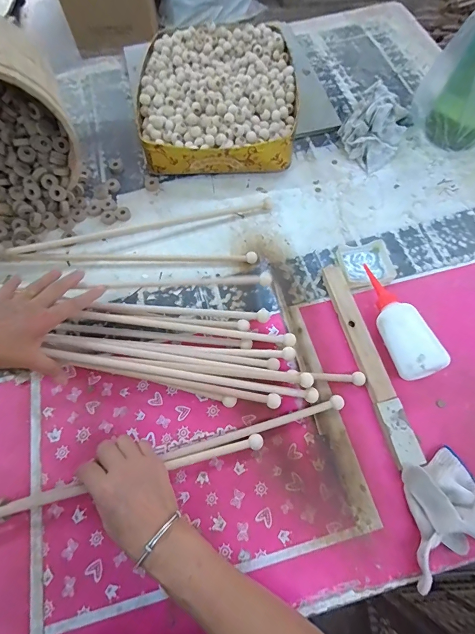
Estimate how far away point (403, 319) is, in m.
0.442
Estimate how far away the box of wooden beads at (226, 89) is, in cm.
66.1
